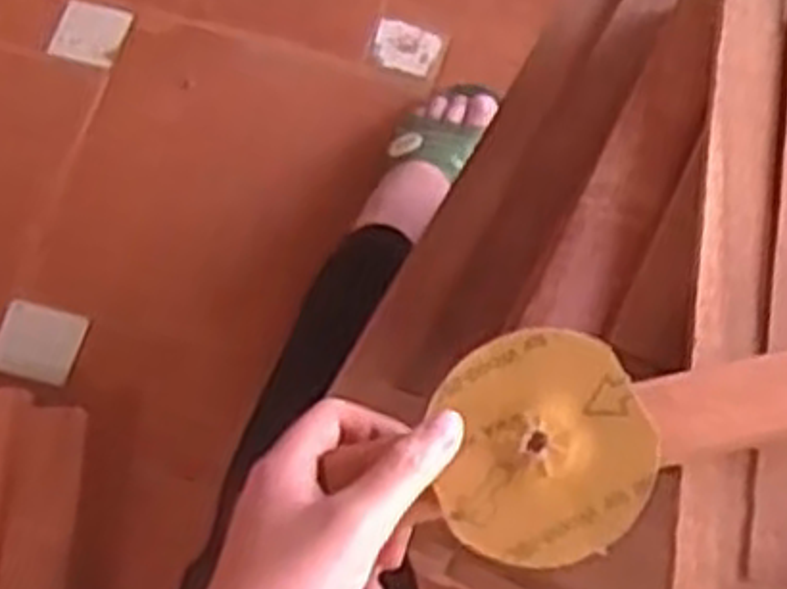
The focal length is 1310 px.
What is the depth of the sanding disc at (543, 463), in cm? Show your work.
Edges: (543, 327), (543, 570)
True size ≈ 9.7 cm
Size in the image = 570 - 327 = 243 px
Depth = focal length × true size / size in the image = 1310 × 9.7 / 243 = 52.3 cm
